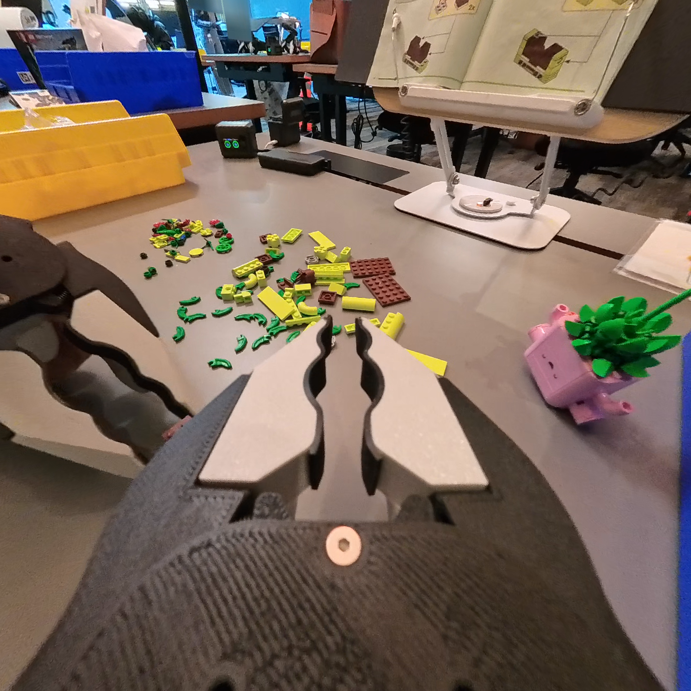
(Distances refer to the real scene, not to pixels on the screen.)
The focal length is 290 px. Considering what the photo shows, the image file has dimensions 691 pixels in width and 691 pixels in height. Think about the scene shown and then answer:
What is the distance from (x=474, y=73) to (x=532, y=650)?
43.9cm

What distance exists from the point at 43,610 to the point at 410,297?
30.9cm

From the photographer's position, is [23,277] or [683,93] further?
[683,93]

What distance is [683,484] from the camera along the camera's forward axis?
16.5 centimetres

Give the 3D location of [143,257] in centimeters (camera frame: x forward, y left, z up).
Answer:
(34.6, 24.1, 10.5)

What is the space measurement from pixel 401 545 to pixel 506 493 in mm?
28

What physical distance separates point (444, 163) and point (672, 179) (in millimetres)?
3734

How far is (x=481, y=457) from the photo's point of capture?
2.71 inches

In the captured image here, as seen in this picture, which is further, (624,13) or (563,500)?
(624,13)

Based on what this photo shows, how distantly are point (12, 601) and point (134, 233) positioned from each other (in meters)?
0.40

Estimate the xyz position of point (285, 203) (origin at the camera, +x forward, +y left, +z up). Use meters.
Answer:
(0.472, 0.097, 0.231)

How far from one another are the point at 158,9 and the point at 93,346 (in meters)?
7.64

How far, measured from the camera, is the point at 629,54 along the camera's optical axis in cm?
24.0

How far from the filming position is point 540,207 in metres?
0.42

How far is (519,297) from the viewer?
297 mm

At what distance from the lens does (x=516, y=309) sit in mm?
283

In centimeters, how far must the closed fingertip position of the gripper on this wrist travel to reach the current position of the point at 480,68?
34.4

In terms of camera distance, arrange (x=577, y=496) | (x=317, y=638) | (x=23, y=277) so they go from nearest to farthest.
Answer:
(x=317, y=638)
(x=23, y=277)
(x=577, y=496)

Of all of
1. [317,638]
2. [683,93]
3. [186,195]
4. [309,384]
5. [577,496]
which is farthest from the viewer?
[186,195]

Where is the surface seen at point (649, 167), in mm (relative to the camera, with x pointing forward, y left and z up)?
(2798, -2933, 1714)

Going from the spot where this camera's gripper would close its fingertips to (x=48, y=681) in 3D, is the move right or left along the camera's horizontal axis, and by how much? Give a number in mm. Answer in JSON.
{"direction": "left", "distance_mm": 40}

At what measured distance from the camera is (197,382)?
0.22 metres

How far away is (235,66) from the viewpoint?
7.987 feet

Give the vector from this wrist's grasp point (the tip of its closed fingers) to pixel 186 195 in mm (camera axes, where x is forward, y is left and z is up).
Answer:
(341, 270, 241)

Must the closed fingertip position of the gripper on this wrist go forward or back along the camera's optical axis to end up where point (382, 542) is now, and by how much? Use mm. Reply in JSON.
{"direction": "back", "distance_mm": 102}

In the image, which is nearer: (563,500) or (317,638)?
(317,638)

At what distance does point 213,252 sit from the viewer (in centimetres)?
36.0
